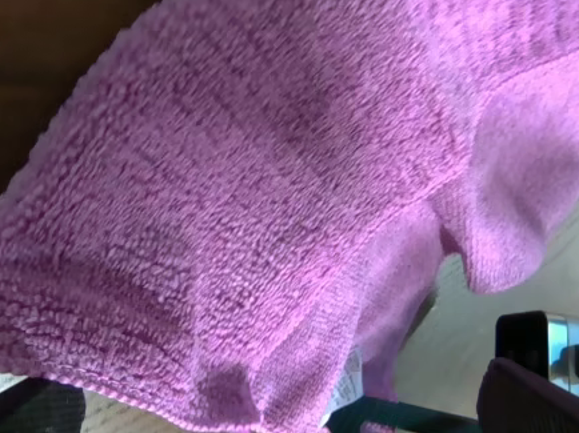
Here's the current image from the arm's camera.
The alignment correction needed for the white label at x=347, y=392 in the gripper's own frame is 31 mm right and 66 mm down.
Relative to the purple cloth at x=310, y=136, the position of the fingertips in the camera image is lower.
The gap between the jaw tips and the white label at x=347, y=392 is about 94 mm.
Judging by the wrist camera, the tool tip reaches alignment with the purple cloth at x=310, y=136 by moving up.
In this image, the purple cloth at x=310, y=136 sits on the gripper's right.
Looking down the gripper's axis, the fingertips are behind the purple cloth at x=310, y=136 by 50 mm.
